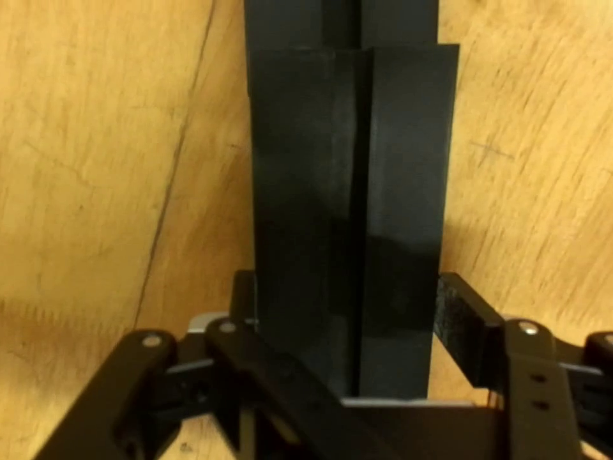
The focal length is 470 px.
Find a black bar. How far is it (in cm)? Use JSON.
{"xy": [414, 69], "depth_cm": 14.3}
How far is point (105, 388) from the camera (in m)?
0.097
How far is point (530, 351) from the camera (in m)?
0.111
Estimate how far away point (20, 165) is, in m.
0.173
